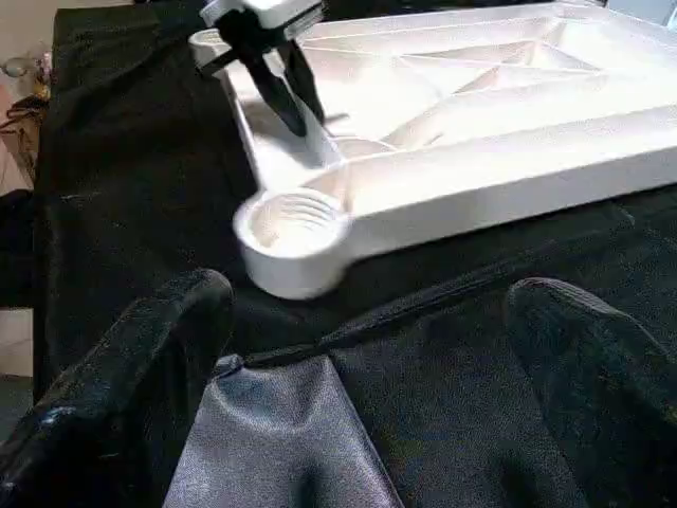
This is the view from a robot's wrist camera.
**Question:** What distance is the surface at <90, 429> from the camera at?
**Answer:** about 5.4 centimeters

